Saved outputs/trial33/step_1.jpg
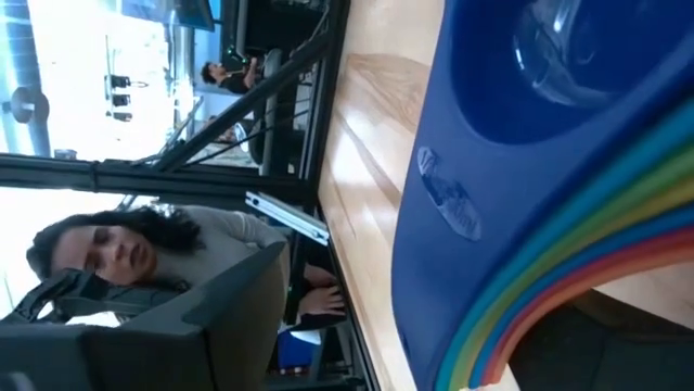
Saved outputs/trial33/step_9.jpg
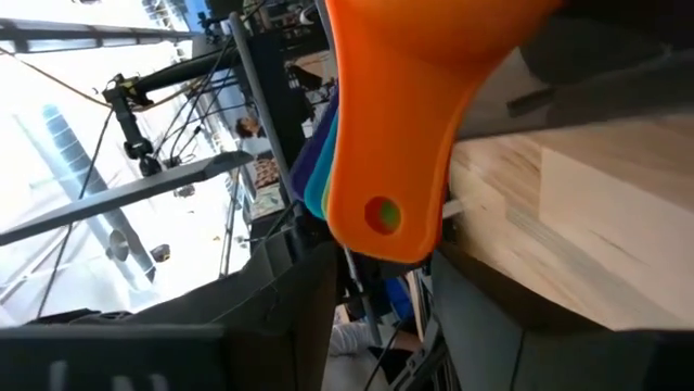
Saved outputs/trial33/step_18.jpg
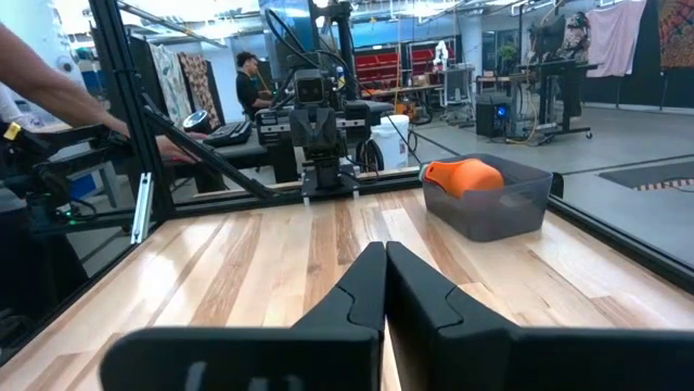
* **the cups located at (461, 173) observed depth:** 58.0 centimetres.
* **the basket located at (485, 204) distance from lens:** 50.1 centimetres.
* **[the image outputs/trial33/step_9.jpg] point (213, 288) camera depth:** 34.0 centimetres.
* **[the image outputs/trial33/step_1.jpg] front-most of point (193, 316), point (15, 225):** Point (193, 316).
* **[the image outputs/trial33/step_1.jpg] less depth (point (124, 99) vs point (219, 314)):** Point (219, 314).
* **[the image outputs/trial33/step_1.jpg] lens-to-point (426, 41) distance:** 19.0 centimetres.
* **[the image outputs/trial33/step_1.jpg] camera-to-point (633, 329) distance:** 5.8 centimetres.
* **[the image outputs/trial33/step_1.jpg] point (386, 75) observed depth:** 23.7 centimetres.
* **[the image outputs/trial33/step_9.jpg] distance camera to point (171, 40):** 409.7 centimetres.
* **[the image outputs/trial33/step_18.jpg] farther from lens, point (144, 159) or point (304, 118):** Point (144, 159).
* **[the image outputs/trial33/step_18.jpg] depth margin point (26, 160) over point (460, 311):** 63.6 centimetres.
